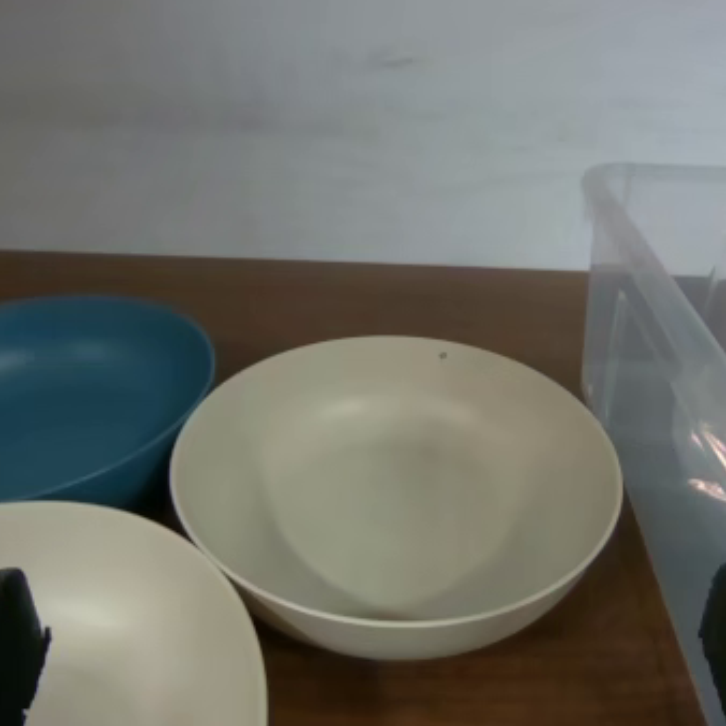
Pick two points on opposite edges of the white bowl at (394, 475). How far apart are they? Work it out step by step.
Real size ≈ 18.4 cm
Opposite edges: (175, 498), (621, 498)
Apparent size = 621 − 175 = 446 px
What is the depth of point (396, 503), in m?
0.35
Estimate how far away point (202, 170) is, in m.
0.60
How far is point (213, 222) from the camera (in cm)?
61.9
